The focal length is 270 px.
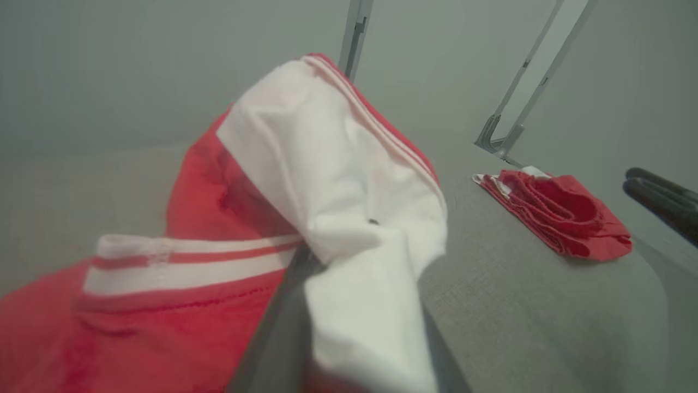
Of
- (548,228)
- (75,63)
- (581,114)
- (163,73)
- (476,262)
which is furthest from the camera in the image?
(581,114)

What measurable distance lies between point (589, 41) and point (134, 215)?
3.942 ft

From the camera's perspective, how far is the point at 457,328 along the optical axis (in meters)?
0.20

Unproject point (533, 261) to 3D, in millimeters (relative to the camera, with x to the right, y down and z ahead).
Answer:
(215, 61, 309)

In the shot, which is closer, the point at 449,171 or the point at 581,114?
the point at 449,171

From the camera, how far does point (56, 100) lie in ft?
1.30

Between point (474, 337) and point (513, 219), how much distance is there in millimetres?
229

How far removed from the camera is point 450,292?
0.746ft

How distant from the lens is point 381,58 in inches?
26.78

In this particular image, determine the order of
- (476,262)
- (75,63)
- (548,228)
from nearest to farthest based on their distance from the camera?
(476,262) < (548,228) < (75,63)

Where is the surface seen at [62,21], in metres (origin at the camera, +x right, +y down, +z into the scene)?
(-0.407, -0.268, 0.343)

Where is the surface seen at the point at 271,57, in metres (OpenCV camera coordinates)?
(-0.160, -0.309, 0.535)

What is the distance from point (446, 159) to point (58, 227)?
479mm

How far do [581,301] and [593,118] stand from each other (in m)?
0.86

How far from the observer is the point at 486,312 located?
0.739 ft

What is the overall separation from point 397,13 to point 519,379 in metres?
0.73

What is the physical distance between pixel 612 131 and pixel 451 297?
0.99m

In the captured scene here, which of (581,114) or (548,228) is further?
(581,114)

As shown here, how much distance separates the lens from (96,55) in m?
0.39

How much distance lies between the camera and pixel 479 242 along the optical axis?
0.30 meters

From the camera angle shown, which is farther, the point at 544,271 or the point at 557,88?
the point at 557,88

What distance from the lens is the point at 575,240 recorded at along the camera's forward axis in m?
0.32

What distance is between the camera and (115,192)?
20.0 centimetres
